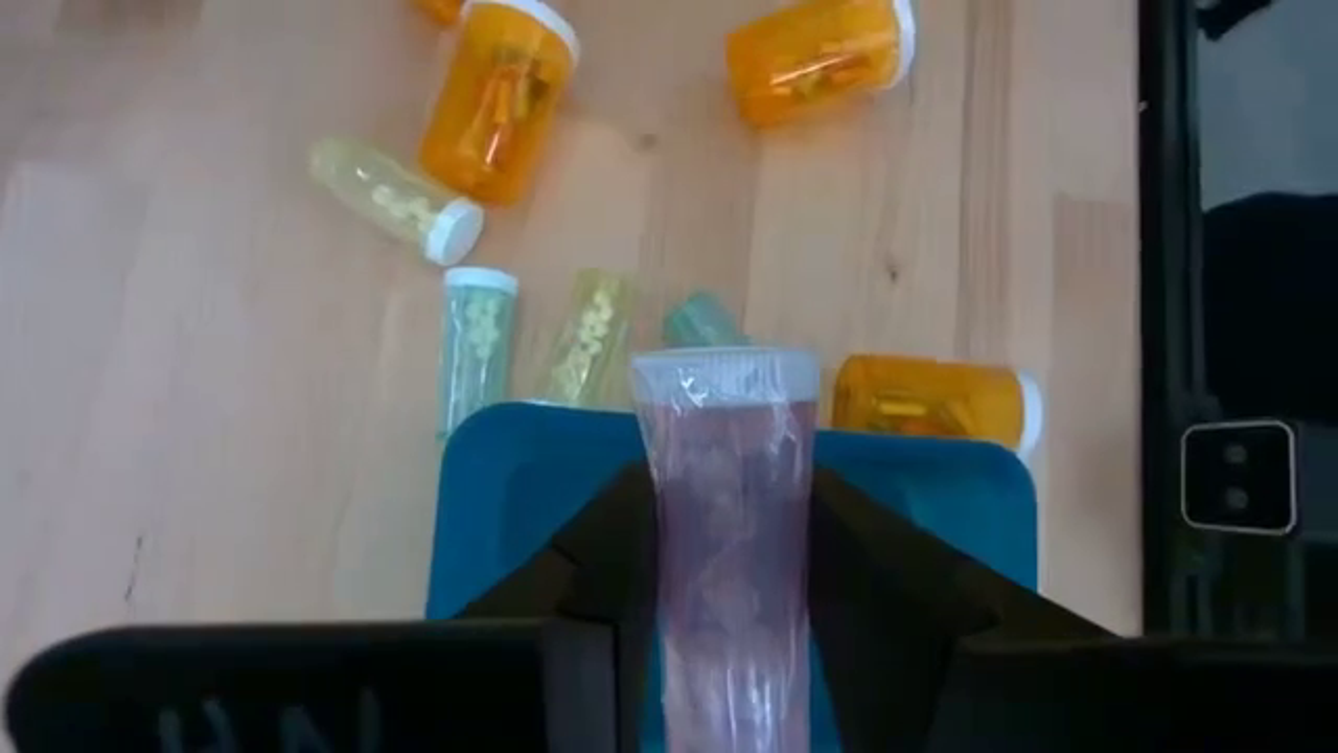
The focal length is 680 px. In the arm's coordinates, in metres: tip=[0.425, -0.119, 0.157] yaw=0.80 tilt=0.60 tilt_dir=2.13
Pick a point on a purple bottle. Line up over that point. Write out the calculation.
Purple bottle: pixel (728, 521)
Spot straight below the gripper: (737, 501)
Offset right in the image ≈ -0.005 m
Offset up in the image ≈ -0.003 m
Image right, in the arm's axes = (cos(yaw), sin(yaw)) = (cos(0.80), sin(0.80)) = (0.697, 0.717)
Image up, in the arm's axes = (-sin(yaw), cos(yaw)) = (-0.717, 0.697)
Move = offset right * image right + offset up * image up = -0.005 * (0.697, 0.717) + (-0.003) * (-0.717, 0.697) = (-0.001, -0.006) m
Target = tip + move = (0.425, -0.119) + (-0.001, -0.006) = (0.424, -0.125) m
Distance to move = sqrt((-0.001)^2 + (-0.006)^2) = 0.006 m
Lined up to begin with (within 0.02 m)? 0.006 < 0.02, so yes
